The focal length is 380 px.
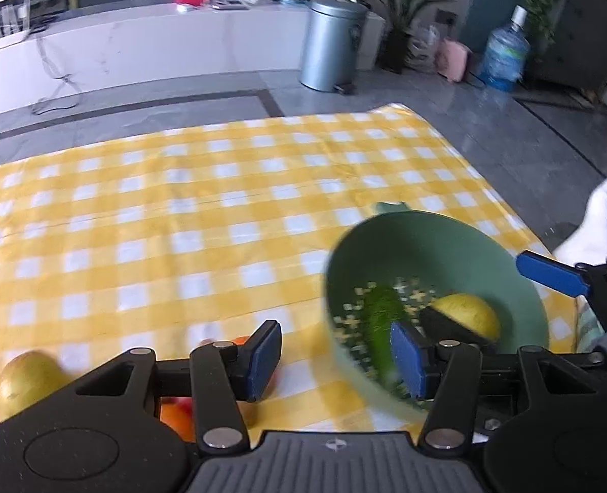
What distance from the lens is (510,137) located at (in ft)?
5.15

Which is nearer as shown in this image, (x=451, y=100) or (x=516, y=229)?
(x=516, y=229)

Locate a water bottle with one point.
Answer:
[506,52]

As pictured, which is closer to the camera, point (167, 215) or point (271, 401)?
point (271, 401)

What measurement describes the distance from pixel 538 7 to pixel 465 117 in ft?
3.98

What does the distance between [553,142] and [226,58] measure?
1720mm

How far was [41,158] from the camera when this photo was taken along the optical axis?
43.6 centimetres

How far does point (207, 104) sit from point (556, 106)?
2.35m

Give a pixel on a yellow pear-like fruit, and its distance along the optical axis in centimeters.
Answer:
[27, 381], 20.2 centimeters

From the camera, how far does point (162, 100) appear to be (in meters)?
1.36

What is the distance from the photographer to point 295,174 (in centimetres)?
47.1

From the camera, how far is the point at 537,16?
1792mm

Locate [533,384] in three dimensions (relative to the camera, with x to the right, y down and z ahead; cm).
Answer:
(5.2, 3.2, 7.1)

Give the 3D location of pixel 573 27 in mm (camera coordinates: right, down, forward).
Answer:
(1859, -1541, 1798)

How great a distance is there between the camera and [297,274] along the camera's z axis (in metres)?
0.37

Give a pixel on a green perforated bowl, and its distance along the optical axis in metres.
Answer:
(435, 229), 0.336 metres

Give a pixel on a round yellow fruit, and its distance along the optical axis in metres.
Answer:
(468, 313), 0.287 metres

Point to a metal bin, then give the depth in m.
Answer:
(331, 44), 1.386 m

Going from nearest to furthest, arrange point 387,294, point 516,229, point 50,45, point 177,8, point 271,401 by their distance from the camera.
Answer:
point 271,401 < point 387,294 < point 516,229 < point 50,45 < point 177,8

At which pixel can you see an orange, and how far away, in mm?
(177, 417), 232 mm

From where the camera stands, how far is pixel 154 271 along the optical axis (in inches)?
13.71

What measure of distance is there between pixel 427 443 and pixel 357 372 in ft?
0.58

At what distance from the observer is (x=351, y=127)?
0.57 meters
